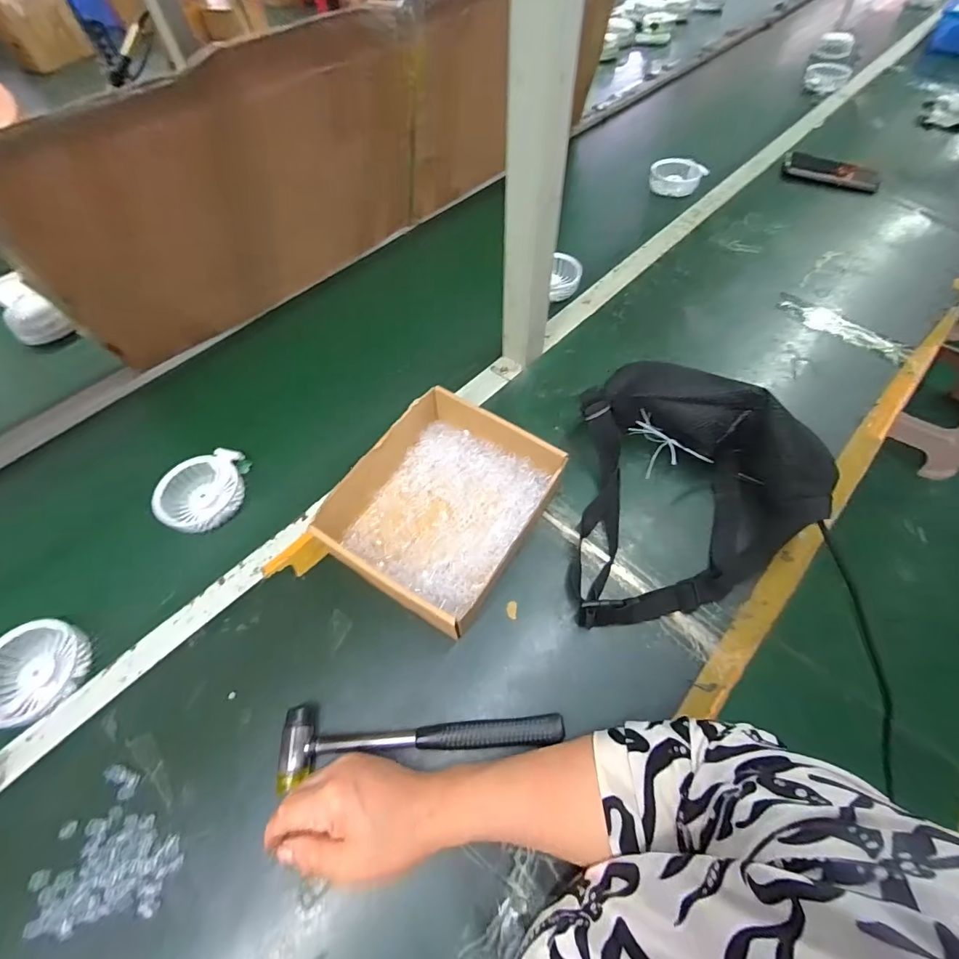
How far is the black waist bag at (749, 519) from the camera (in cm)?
47.5
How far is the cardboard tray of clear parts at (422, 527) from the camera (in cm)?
48.0
